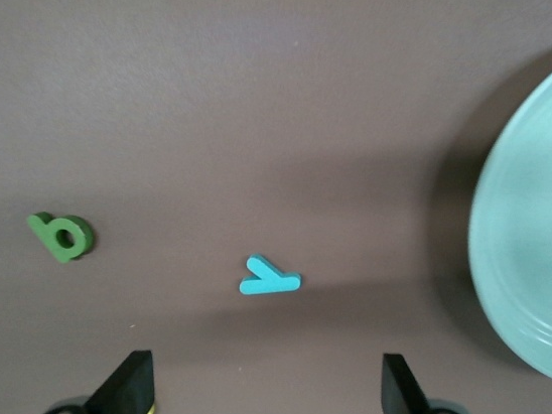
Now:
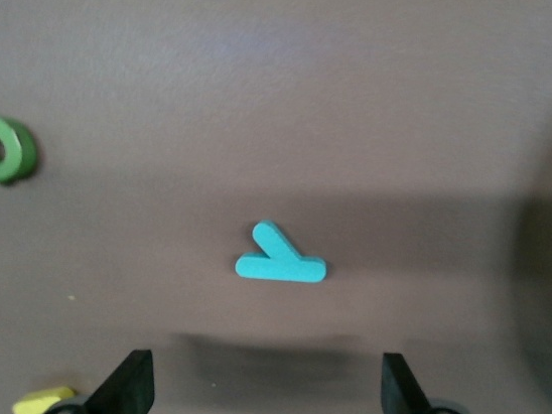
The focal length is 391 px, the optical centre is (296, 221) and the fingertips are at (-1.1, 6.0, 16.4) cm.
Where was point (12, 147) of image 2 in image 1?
[78, 235]
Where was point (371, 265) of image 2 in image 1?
[330, 272]
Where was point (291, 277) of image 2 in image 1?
[277, 289]
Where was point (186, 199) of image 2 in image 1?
[199, 249]
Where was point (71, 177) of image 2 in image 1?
[118, 247]
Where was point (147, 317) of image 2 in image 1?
[185, 331]
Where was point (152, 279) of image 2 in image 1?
[184, 305]
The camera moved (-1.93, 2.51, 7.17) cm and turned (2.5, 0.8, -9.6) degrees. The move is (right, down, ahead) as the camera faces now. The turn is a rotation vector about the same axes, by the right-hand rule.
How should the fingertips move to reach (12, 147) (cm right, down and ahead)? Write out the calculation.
Match in image 1: (78, 235)
Lens distortion: small
Without the rotation = (78, 235) rotated by (-2.5, -0.8, 9.6) degrees = (70, 215)
Shift in y = 215 − 147 = 68 px
Pixels from centre = 215 − 221 = -6 px
Depth = (focal length × move down − pixels from centre × move ahead) ÷ shift = (391 × 2.51 − (-6) × 7.17) ÷ 68 = (981.41 − (-43.02)) ÷ 68 = 1024.43 ÷ 68 = 15.1 cm
Right of the camera = (x − centre x) × depth ÷ focal length = (12 − 296) × 15.1 ÷ 391 = -11.0 cm
Down from the camera = (y − centre y) × depth ÷ focal length = (147 − 221) × 15.1 ÷ 391 = -2.9 cm
Offset = (right, down, depth) − fingertips = (-11.0, -2.9, 15.1) − (-1.1, 6.0, 16.4) = (-9.9, -8.9, -1.3) cm
Between the fingers? no
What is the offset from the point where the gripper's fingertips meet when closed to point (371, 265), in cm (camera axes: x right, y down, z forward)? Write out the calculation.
Match in image 1: (330, 272)
Lens distortion: small
Without the rotation = (330, 272) rotated by (-2.5, -0.8, 9.6) degrees = (314, 294)
Shift in x = 314 − 371 = -57 px
Pixels from centre = 314 − 296 = 18 px
Depth = (focal length × move right − pixels from centre × move ahead) ÷ shift = (391 × (-1.93) − 18 × 7.17) ÷ (-57) = (-754.63 − 129.06) ÷ (-57) = -883.69 ÷ (-57) = 15.5 cm
Right of the camera = (x − centre x) × depth ÷ focal length = (371 − 296) × 15.5 ÷ 391 = 3.0 cm
Down from the camera = (y − centre y) × depth ÷ focal length = (265 − 221) × 15.5 ÷ 391 = 1.7 cm
Offset = (right, down, depth) − fingertips = (3.0, 1.7, 15.5) − (-1.1, 6.0, 16.4) = (4.1, -4.3, -0.9) cm
Between the fingers? no
